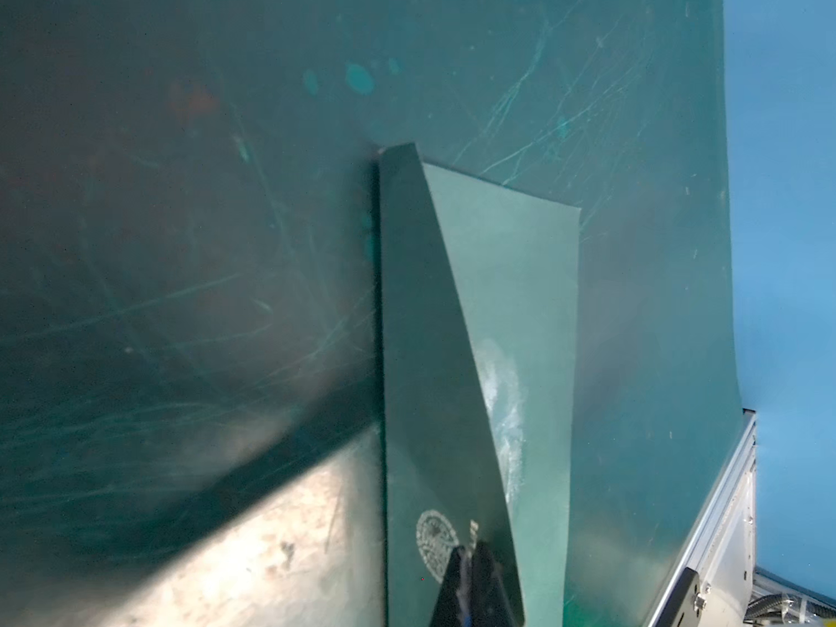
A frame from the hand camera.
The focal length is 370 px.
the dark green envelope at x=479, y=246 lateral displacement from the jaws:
Right: 0.3 cm
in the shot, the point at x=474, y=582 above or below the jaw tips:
Below
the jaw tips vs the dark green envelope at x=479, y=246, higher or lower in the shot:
Lower
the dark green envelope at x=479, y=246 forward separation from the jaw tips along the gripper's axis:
8.3 cm
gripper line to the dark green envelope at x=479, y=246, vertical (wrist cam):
Up: 4.9 cm
